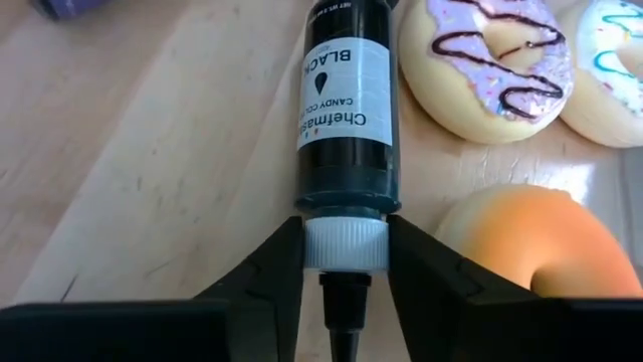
Please give distance of the point at <592, 259> from the point at <21, 127>. I need it in mm. No need to be exact.
197

Check: the point at <592, 259> nearer than 200 millimeters to camera? (yes/no)
yes

Answer this for the image: the point at <191, 171> closer to the camera than the point at <574, 140>? (yes/no)
yes

How far is the point at <216, 250> from me, looking through this camera in mm? No need to be exact.
108

how about the point at <566, 278>, is it farther than 80 millimeters from the camera
(yes/no)
yes

Let me know the depth of the point at <21, 127>. I need it in mm. No need to be exact.
102

From this vantage point, how far off is the point at <214, 106> in mm? No need to be exact.
122

what is distance between the point at <214, 106> and the point at <574, 140>
I need it in mm. No need to be exact.
181

